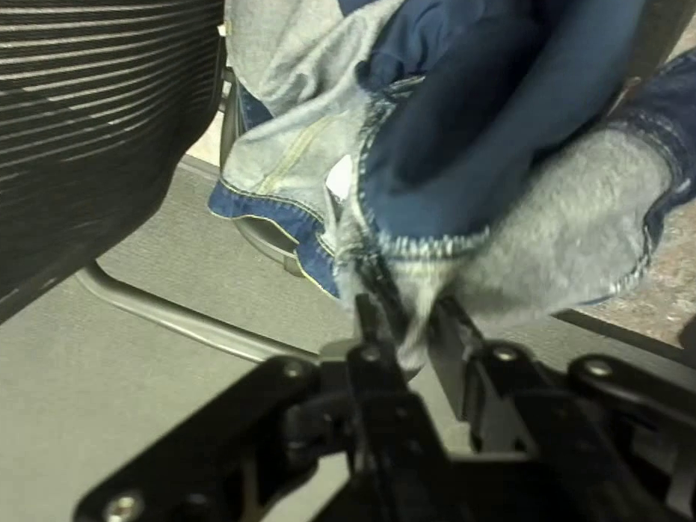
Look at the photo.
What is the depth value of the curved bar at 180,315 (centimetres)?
approximately 53.5 centimetres
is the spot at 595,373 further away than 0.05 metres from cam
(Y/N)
Y
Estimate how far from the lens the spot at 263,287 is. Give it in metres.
approximately 1.391 metres
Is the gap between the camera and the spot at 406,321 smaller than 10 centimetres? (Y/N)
N
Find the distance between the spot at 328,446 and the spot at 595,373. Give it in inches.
approximately 2.3 inches
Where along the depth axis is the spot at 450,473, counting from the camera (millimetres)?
approximately 84 millimetres
